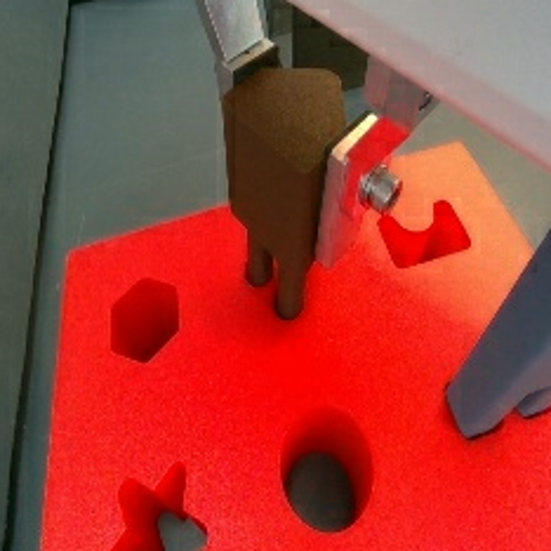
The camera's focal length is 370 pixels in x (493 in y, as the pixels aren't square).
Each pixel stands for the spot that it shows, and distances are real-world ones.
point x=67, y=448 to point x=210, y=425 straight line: 2.2 in
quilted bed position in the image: can't see any quilted bed
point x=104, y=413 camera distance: 5.8 in
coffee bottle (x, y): not in the image
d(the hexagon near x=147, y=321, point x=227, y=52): 4.4 in
